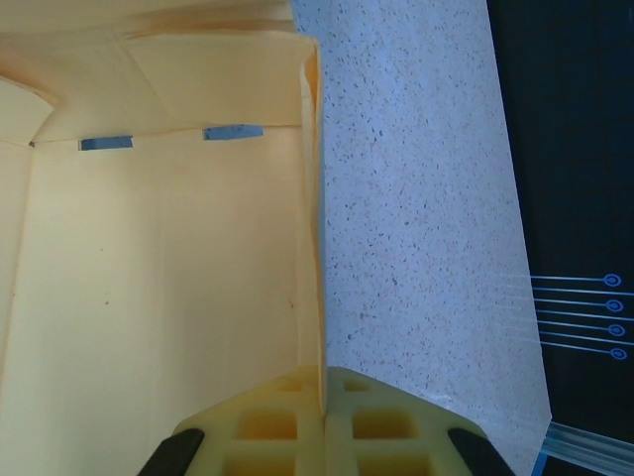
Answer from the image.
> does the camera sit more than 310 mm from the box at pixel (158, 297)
No
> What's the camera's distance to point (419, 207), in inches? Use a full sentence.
Along the camera's viewing axis, point (419, 207) is 12.4 in out.
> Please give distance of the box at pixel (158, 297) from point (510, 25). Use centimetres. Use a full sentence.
The distance of the box at pixel (158, 297) from point (510, 25) is about 48.3 cm.
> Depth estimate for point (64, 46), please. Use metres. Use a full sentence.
The estimated depth of point (64, 46) from the camera is 0.092 m.
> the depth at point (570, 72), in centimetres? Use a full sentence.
The estimated depth of point (570, 72) from the camera is 41.9 cm.
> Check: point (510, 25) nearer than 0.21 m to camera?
No
